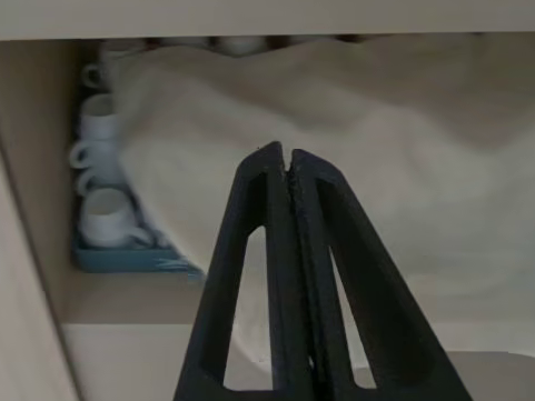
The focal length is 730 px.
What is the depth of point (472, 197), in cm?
81.0
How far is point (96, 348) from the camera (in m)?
0.89
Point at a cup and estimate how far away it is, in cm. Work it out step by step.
Location: (112, 230)
Edge pixels: (116, 188), (116, 247)
Size in the image = 247 − 188 = 59 px
Physical size ≈ 7.3 cm
Distance = focal length × physical size / size in the image = 730 × 7.3 / 59 = 90.3 cm
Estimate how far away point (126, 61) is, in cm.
88.7
